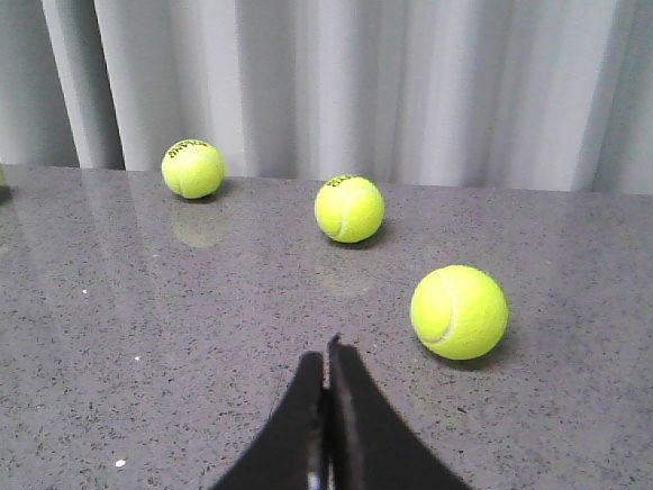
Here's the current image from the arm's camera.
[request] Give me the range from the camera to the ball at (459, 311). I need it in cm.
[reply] 36.5 cm.
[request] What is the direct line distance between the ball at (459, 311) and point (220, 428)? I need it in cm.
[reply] Around 17.0 cm.
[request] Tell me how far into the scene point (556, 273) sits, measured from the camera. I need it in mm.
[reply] Close to 495 mm.
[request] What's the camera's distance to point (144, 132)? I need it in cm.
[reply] Maybe 69.7 cm.
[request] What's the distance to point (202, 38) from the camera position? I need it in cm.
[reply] 63.8 cm or so.
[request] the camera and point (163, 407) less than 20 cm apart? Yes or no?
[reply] no
